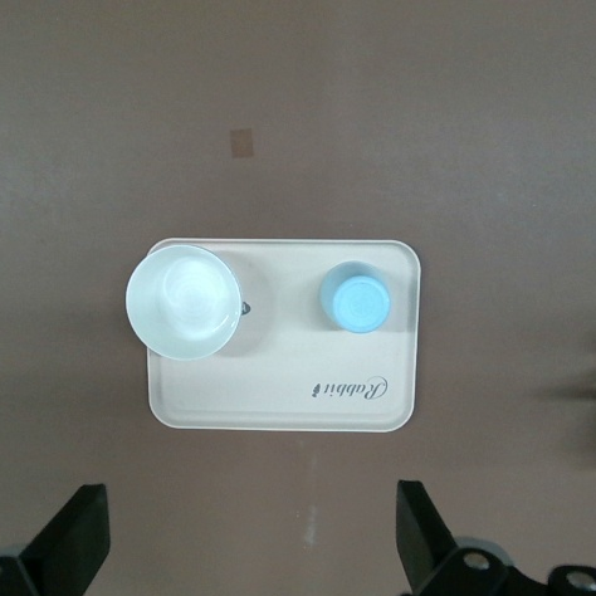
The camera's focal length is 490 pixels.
Query: In the approach direction, what's the distance between the fingertips and the light blue cup at (355, 298)? I need it in mm. Answer in JSON.
Result: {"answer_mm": 300}
Query: Q: in the gripper's frame, how should the end effector translate to align with the light blue cup at (355, 298)? I need it in mm. Answer in JSON. Use signs: + is left and up.
Result: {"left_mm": -75, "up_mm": 44}
